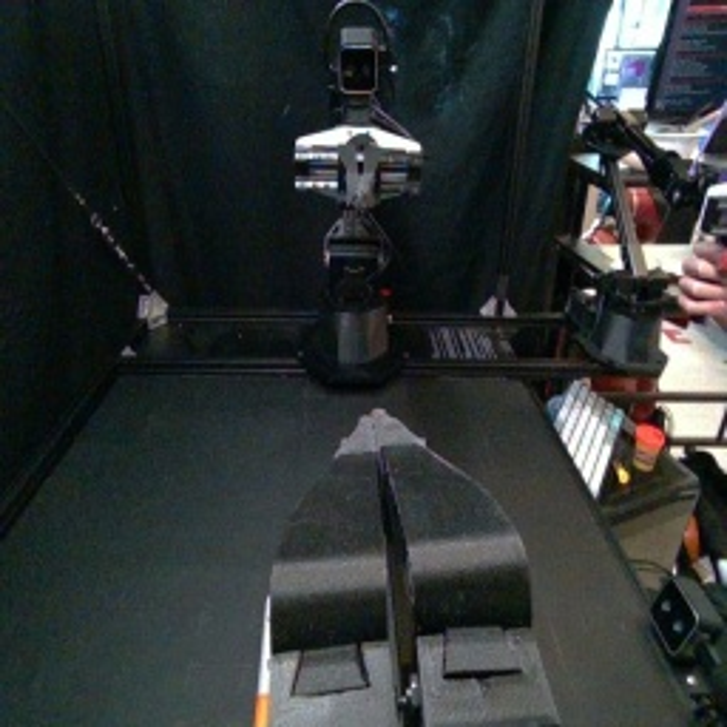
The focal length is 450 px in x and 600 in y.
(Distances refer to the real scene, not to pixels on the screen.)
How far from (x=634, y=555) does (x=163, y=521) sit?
623 millimetres

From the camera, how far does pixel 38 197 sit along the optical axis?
62.3 centimetres

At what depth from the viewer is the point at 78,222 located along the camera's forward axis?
71.2 cm

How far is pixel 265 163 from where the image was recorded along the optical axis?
89.4 cm

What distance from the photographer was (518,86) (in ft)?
2.738

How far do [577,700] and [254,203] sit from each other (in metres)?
0.826

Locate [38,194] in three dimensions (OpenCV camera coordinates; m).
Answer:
(-0.460, -0.185, 0.623)

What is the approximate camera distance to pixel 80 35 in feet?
2.330

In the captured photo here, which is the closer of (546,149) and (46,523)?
(46,523)

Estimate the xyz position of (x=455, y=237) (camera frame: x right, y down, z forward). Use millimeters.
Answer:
(198, -210, 945)

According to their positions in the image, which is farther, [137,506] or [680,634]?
[137,506]

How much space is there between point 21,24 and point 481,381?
0.779 m

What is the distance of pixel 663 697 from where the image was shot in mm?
402

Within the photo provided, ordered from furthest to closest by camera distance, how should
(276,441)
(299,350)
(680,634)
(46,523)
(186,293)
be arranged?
(186,293) > (299,350) > (276,441) > (46,523) > (680,634)

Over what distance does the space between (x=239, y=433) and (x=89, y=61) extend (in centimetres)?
53.6

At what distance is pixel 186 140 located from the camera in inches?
34.45

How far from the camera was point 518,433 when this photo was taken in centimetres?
67.7

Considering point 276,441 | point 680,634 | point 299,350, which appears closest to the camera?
point 680,634

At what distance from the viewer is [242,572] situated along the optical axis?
485 mm

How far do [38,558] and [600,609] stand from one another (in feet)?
2.016

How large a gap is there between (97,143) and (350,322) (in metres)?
0.497

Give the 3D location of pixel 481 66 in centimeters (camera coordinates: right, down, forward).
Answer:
(22.6, -43.1, 84.0)
